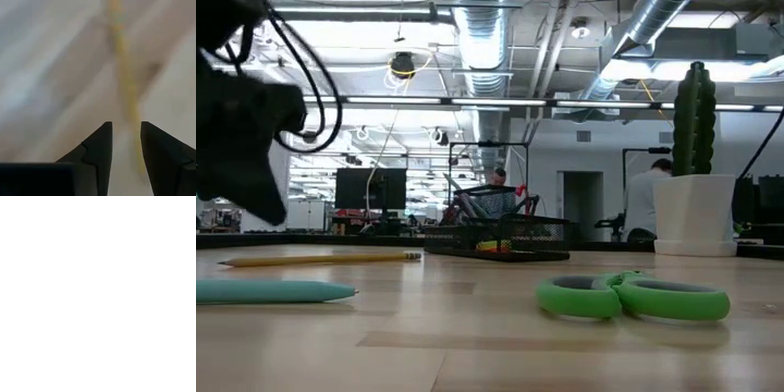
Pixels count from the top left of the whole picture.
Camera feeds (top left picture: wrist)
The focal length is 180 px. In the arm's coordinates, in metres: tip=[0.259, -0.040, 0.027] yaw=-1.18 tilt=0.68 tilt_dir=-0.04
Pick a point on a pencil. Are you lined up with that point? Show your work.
Pencil: pixel (124, 71)
Going straight down, the gripper lands at: (110, 134)
Error right in the picture ≈ 0.013 m
Error up in the picture ≈ 0.056 m
Picture right, in the arm's axes = (cos(yaw), sin(yaw)) = (cos(-1.18), sin(-1.18)) = (0.381, -0.925)
Picture up, in the arm's axes = (-sin(yaw), cos(yaw)) = (0.925, 0.381)
Move = error right * picture right + error up * picture up = 0.013 * (0.381, -0.925) + 0.056 * (0.925, 0.381) = (0.057, 0.009) m
Goal = tip + move = (0.259, -0.040) + (0.057, 0.009) = (0.316, -0.031) m
Distance to move = sqrt(0.057^2 + 0.009^2) = 0.058 m
Lined up (within 0.02 m)? 0.058 >= 0.02, so no
